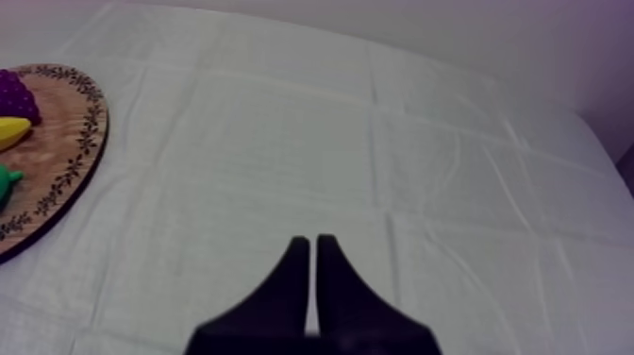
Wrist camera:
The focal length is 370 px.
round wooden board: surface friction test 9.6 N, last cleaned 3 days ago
What's the length of the vector from the board seen at column 58, row 132 to point column 543, row 238?
around 57.8 centimetres
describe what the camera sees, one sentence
A dark gripper points out over a table with a creased white cloth, with a round wooden board holding purple, yellow and green toy-like produce at the left edge.
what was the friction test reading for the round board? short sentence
The round board's friction test reading was 9.6 N.
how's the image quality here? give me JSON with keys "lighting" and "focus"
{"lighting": "dim", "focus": "soft"}
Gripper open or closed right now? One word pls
Closed
